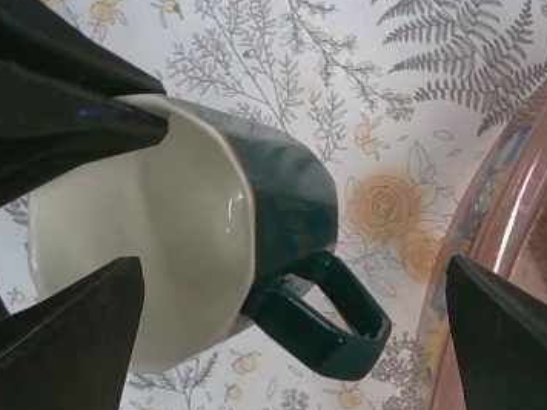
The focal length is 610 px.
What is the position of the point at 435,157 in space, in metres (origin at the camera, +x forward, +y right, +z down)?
(0.367, 0.100, -0.029)

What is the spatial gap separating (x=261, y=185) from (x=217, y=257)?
0.03 m

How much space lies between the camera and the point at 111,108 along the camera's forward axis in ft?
0.55

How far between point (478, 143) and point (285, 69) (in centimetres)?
12.7

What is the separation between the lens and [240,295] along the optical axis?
17.1cm

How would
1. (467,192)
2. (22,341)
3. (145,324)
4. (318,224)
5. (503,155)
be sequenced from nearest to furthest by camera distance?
(22,341) < (145,324) < (318,224) < (503,155) < (467,192)

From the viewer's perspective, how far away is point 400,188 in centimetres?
36.8

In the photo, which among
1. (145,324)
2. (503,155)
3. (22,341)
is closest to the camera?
(22,341)

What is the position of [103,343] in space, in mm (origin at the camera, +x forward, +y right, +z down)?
(120, -33, 27)

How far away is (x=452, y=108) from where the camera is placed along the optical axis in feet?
1.20

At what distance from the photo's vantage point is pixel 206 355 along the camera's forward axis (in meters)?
0.38

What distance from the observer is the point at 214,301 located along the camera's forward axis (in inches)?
7.12

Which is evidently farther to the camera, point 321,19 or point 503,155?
point 321,19

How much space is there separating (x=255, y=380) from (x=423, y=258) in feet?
0.42

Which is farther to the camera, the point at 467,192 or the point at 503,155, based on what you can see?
the point at 467,192

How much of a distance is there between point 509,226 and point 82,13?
0.934 ft

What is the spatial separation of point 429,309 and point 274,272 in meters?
0.21

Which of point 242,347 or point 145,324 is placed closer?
point 145,324

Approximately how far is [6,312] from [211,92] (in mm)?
186

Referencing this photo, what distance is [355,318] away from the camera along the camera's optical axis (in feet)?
0.66

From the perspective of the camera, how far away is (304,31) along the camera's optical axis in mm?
366

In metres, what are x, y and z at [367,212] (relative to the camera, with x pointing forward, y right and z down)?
(0.369, 0.058, 0.005)

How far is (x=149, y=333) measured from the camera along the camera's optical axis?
18.9 centimetres
